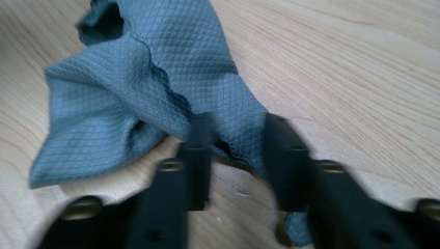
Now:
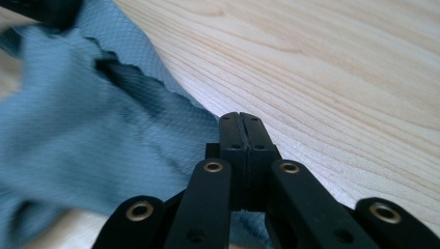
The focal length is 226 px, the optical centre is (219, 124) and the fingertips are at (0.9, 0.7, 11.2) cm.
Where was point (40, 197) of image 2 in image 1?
[149, 121]
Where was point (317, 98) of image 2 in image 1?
[391, 65]
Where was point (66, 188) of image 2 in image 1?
[169, 117]
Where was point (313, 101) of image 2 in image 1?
[387, 68]
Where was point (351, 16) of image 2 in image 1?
out of view
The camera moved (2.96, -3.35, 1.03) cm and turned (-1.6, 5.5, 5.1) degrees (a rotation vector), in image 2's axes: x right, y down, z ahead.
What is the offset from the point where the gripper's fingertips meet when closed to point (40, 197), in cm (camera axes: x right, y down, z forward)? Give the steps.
Match in image 1: (149, 121)
Lens distortion: small
Corrected for the turn = (149, 121) rotated by (1.6, -5.5, -5.1) degrees = (124, 122)
Disparity in x = 124 − 40 = 84 px
Pixels from centre = 124 − 219 = -95 px
Depth = (focal length × move right − pixels from centre × move ahead) / disparity = (226 × 2.96 − (-95) × 1.03) / 84 = (668.96 − (-97.85)) / 84 = 766.81 / 84 = 9.1 cm
Right of the camera = (x − centre x) × depth / focal length = (40 − 219) × 9.1 / 226 = -7.2 cm
Down from the camera = (y − centre y) × depth / focal length = (197 − 124) × 9.1 / 226 = 2.9 cm
Offset = (right, down, depth) − fingertips = (-7.2, 2.9, 9.1) − (0.9, 0.7, 11.2) = (-8.1, 2.2, -2.1) cm
Is that point where the fingertips would close? no
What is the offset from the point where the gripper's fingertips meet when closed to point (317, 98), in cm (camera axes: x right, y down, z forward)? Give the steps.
Match in image 1: (391, 65)
Lens distortion: small
Corrected for the turn = (391, 65) rotated by (1.6, -5.5, -5.1) degrees = (355, 49)
Disparity in y = 49 − 98 = -49 px
Pixels from centre = 49 − 124 = -75 px
Depth = (focal length × move down − pixels from centre × move ahead) / disparity = (226 × (-3.35) − (-75) × 1.03) / (-49) = (-757.1 − (-77.25)) / (-49) = -679.85 / (-49) = 13.9 cm
Right of the camera = (x − centre x) × depth / focal length = (317 − 219) × 13.9 / 226 = 6.0 cm
Down from the camera = (y − centre y) × depth / focal length = (98 − 124) × 13.9 / 226 = -1.6 cm
Offset = (right, down, depth) − fingertips = (6.0, -1.6, 13.9) − (0.9, 0.7, 11.2) = (5.1, -2.3, 2.7) cm
Is that point where the fingertips would close? no
